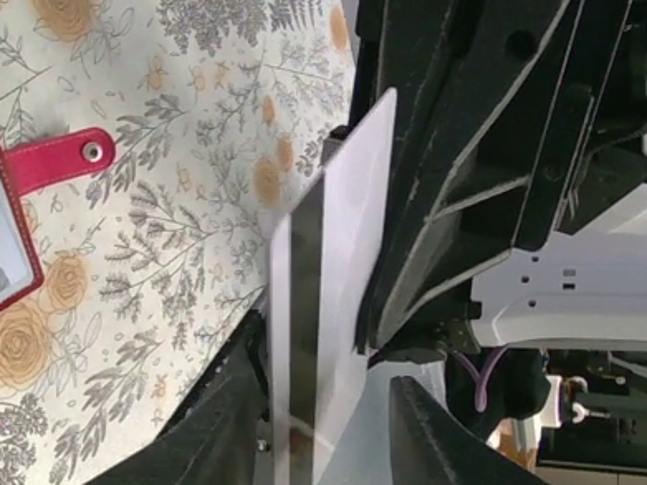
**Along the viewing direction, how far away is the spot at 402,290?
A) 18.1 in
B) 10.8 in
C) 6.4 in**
C)

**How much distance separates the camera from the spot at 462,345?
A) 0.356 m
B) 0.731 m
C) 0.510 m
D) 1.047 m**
C)

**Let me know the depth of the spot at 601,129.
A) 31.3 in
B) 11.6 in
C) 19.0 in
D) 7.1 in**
B)

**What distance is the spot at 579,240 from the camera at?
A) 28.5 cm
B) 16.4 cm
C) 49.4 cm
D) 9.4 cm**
C)

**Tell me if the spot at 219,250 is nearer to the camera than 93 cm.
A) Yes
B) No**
A)

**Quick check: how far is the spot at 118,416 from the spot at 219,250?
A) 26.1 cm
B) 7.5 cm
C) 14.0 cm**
C)

